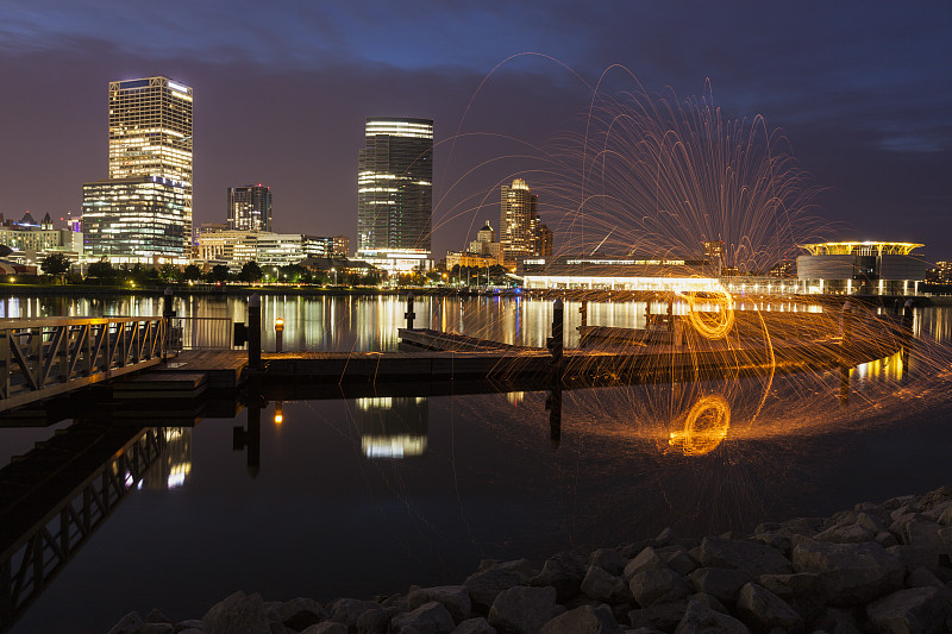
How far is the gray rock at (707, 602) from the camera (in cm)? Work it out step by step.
Endpoints: (688, 601), (728, 610)
Real size ≈ 31.7 cm
Apparent size = √((728 - 688)² + (610 - 601)²) = 41 px
Focal length ≈ 660 px
Distance = focal length × real size / apparent size = 660 × 31.7 / 41 = 510.3 cm
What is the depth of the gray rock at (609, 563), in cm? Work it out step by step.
Endpoints: (593, 552), (625, 566)
Real size ≈ 32.7 cm
Apparent size = √((625 - 593)² + (566 - 552)²) = 35 px
Distance = focal length × real size / apparent size = 660 × 32.7 / 35 = 616.6 cm
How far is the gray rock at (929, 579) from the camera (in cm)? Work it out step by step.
Endpoints: (907, 578), (951, 581)
Real size ≈ 37.0 cm
Apparent size = √((951 - 907)² + (581 - 578)²) = 44 px
Distance = focal length × real size / apparent size = 660 × 37.0 / 44 = 555.0 cm
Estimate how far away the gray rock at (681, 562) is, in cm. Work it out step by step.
Endpoints: (663, 551), (694, 570)
Real size ≈ 32.3 cm
Apparent size = √((694 - 663)² + (570 - 551)²) = 36 px
Distance = focal length × real size / apparent size = 660 × 32.3 / 36 = 592.2 cm
